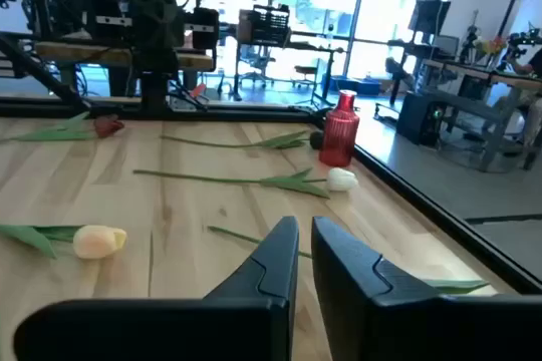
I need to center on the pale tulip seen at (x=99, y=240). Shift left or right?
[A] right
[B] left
[B]
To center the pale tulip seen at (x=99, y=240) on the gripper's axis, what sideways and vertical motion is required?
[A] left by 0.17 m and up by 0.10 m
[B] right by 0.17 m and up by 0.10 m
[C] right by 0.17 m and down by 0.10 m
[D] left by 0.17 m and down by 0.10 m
[D]
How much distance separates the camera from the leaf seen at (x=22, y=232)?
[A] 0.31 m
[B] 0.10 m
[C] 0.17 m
[A]
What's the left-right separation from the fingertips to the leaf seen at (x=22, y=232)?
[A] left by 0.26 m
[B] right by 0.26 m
[A]
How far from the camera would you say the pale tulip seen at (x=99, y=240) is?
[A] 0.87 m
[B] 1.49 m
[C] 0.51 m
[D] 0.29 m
[D]
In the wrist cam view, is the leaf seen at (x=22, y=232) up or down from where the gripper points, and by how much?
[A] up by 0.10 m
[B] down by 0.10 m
[B]
